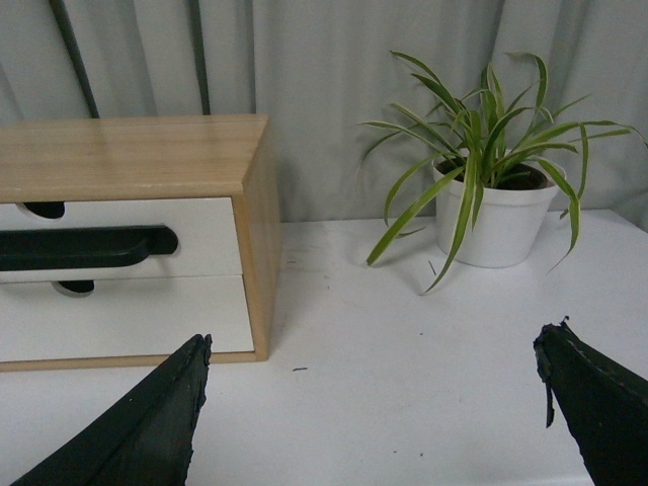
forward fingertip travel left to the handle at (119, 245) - 211 millimeters
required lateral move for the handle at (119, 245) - Left
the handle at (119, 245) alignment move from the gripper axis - 177 millimeters left and 94 millimeters down
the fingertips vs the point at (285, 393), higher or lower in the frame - Higher
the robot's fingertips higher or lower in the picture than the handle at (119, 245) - Lower
